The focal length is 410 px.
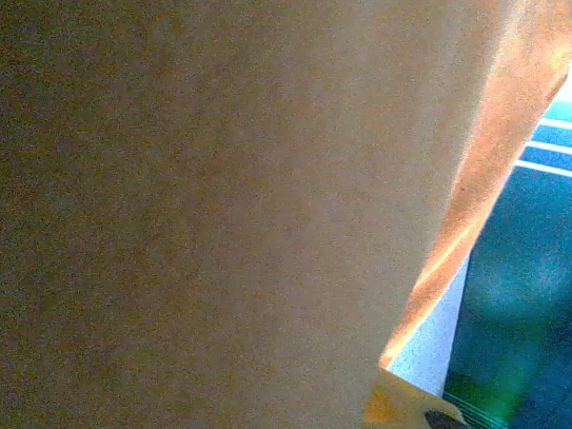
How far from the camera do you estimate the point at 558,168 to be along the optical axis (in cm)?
27.0

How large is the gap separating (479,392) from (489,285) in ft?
0.90

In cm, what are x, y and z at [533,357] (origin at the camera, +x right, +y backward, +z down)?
(26.9, -44.7, 15.6)

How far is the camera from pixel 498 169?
14.0 cm

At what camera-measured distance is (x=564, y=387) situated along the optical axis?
1.492ft

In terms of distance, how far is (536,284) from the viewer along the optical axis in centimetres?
36.1

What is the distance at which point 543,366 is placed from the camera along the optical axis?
0.45m

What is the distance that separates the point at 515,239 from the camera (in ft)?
1.11

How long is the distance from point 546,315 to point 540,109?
307 mm

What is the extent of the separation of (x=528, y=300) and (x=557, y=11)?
318mm

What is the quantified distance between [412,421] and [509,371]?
0.53 meters

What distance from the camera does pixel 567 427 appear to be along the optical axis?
0.51 metres

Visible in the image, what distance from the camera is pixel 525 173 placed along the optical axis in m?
0.29

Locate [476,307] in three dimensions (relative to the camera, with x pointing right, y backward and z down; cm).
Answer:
(20.2, -43.8, 9.8)

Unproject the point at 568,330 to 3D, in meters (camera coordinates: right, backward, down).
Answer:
(0.262, -0.382, 0.107)

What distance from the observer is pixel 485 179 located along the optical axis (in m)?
0.14
